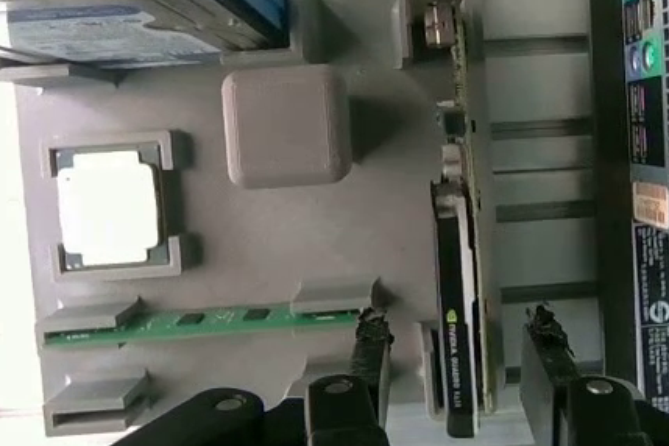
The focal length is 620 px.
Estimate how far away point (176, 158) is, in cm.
28.1
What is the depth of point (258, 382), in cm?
28.8
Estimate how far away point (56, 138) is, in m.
0.275
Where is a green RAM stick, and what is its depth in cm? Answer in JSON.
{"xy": [200, 323], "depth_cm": 26.8}
